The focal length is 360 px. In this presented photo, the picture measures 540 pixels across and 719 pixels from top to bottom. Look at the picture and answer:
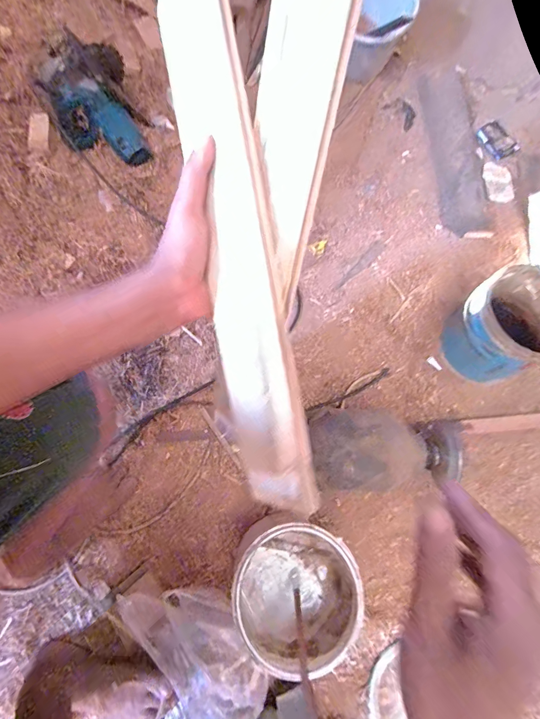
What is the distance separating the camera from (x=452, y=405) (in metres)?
0.78

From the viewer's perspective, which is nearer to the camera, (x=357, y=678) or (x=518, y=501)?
(x=357, y=678)

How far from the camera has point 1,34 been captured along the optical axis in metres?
0.93

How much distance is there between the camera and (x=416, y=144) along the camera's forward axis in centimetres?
105.1

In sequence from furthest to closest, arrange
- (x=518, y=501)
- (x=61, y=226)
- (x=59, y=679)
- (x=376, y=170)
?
(x=376, y=170) → (x=61, y=226) → (x=518, y=501) → (x=59, y=679)

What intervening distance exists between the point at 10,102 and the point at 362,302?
3.394 feet

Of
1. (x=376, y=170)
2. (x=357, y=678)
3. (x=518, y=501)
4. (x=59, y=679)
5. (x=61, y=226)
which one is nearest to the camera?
(x=59, y=679)

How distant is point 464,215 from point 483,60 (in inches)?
25.60

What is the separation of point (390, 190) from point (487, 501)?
0.80 m

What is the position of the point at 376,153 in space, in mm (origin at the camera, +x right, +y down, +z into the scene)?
(307, -591, 1028)

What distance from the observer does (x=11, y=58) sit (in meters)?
0.91

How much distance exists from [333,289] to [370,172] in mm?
398

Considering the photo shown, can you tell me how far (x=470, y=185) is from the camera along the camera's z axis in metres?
0.99

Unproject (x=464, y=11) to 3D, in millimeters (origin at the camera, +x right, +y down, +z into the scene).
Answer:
(655, -1173, 1204)

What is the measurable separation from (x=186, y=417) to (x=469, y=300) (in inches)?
24.44

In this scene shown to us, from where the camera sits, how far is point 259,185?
0.28 meters

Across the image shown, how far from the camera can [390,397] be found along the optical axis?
782 millimetres

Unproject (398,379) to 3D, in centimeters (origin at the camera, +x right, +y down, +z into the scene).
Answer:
(28.4, 4.4, 79.3)

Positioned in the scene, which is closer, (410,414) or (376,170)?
(410,414)

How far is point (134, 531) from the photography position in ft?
2.20

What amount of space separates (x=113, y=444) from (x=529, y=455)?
33.84 inches

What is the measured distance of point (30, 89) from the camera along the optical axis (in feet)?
2.92

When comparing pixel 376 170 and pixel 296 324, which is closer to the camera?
pixel 296 324
